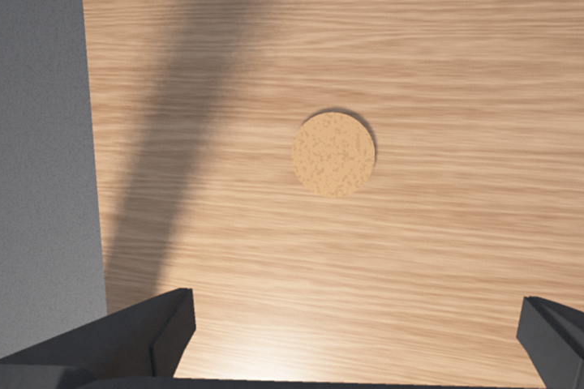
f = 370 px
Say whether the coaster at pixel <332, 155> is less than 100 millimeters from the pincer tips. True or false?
false
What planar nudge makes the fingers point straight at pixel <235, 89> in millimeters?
left 109 millimeters; up 67 millimeters
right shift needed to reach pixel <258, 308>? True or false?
false
